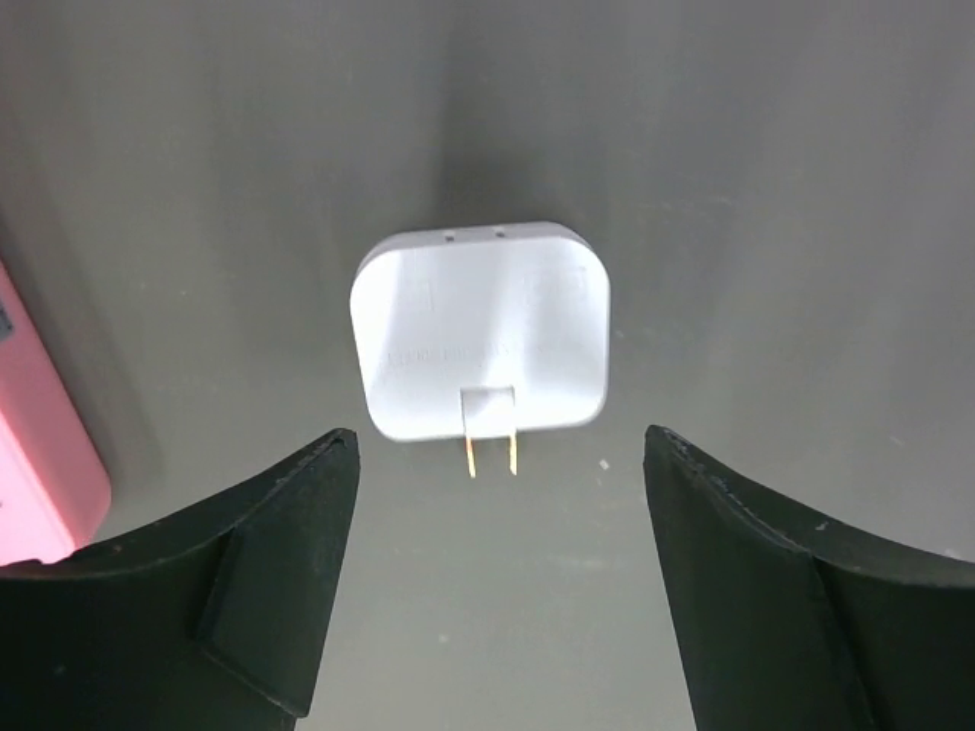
Query: If a robot correctly reported which side of the pink power strip @ (55,495) the white two-prong adapter @ (482,323) is on, what did it report, right or left?
Result: right
Query: Held up as a printed transparency and seen from its printed side, which side of the pink power strip @ (55,495) would the white two-prong adapter @ (482,323) be on, left or right?
Result: right
